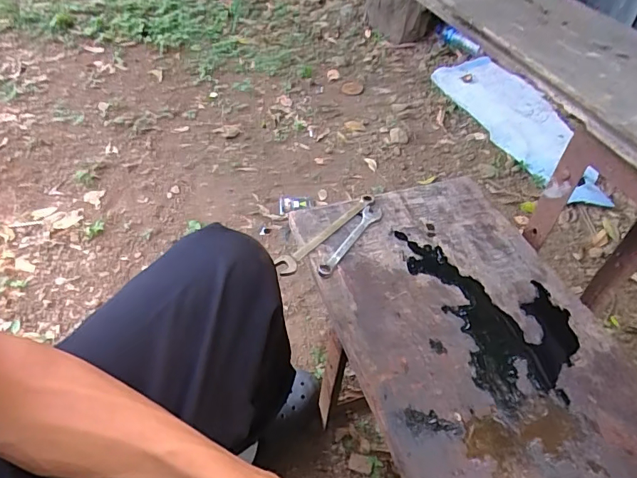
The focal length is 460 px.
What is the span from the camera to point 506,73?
5.407 feet

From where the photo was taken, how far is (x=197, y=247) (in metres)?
0.433

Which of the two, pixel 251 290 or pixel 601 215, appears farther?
pixel 601 215

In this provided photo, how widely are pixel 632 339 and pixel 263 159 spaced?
3.464ft

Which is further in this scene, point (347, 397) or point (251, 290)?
point (347, 397)

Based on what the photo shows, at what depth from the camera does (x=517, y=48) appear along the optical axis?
581 millimetres

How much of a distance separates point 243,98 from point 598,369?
1388 mm

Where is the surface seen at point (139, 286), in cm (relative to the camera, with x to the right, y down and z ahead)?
(-16.1, 4.3, 41.9)

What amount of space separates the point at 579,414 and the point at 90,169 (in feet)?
4.070

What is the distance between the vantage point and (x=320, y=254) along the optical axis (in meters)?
0.587

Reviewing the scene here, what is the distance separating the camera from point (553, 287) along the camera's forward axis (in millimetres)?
562

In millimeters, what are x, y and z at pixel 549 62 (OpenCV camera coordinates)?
(273, -208, 549)

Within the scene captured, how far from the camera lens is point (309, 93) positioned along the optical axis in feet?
5.419

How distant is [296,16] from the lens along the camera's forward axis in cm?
188.8

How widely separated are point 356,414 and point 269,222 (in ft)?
1.814

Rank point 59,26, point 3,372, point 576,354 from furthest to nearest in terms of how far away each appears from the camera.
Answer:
1. point 59,26
2. point 576,354
3. point 3,372

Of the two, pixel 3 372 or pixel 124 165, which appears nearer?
pixel 3 372

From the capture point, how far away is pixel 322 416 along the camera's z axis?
81.5cm

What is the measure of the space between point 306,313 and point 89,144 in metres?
0.807

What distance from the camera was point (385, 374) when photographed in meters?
0.482

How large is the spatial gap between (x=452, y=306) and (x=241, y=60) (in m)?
1.425

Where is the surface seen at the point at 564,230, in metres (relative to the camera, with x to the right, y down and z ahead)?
(0.676, -0.024, 1.276)

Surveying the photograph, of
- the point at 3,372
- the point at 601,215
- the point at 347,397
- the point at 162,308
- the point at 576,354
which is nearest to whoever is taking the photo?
the point at 3,372
